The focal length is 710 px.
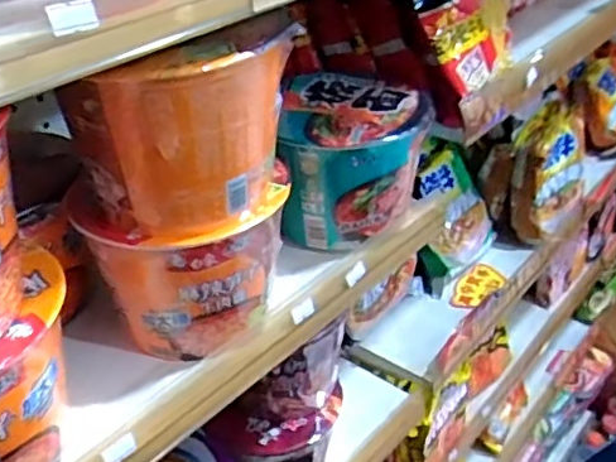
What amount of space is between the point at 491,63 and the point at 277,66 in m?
0.289

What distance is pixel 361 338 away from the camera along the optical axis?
2.630 feet

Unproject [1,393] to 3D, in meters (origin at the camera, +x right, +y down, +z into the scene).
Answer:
(-0.152, 0.080, 0.348)

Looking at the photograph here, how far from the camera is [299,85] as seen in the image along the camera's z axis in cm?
60.3

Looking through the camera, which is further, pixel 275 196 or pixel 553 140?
pixel 553 140

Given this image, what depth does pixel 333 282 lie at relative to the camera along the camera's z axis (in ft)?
1.764

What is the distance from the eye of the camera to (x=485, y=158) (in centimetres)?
90.1

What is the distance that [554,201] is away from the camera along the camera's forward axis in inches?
36.22

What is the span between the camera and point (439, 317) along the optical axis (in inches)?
33.21

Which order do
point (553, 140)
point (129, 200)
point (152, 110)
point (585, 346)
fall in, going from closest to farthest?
point (152, 110) < point (129, 200) < point (553, 140) < point (585, 346)

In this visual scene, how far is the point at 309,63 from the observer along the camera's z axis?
0.631 m

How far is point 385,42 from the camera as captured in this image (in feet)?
1.918

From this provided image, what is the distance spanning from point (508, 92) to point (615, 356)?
1.079 meters

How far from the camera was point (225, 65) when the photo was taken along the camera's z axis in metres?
0.356

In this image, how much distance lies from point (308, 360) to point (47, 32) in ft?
1.202

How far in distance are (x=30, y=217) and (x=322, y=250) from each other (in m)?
0.231

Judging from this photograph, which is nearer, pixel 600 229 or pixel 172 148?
pixel 172 148

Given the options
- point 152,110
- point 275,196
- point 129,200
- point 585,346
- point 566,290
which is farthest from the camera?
point 585,346

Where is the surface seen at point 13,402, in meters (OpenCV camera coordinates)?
(-0.149, 0.087, 0.356)

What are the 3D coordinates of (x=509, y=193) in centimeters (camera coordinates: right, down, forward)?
(25.4, -4.7, 91.1)

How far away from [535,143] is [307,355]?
0.469 metres

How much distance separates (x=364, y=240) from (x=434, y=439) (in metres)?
0.422

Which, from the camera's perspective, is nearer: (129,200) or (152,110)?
(152,110)
